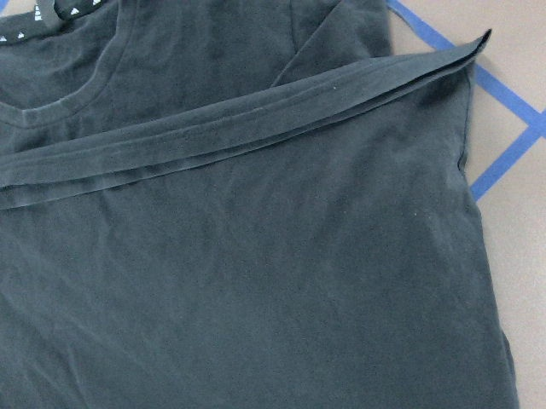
What is the Euclidean distance between the surface at <178, 250> and the surface at <121, 195> (centimeters)?
approx. 6.6 cm
Give me the range from the camera to the surface at <374, 61>. Report lengths in centimeters.
approx. 27.0 cm
Is the surface at <178, 250> less than 20 cm away from where the picture was taken? True or false?
false
Work out how far the surface at <275, 385> is from the camera's viewpoint. Report lengths in centimeters.
approx. 28.0 cm
The surface at <520, 342> nearer to the lens than the surface at <48, 281>? True or false?
true
What distance separates the surface at <2, 43> from the camera (centimeters)?
approx. 33.8 cm
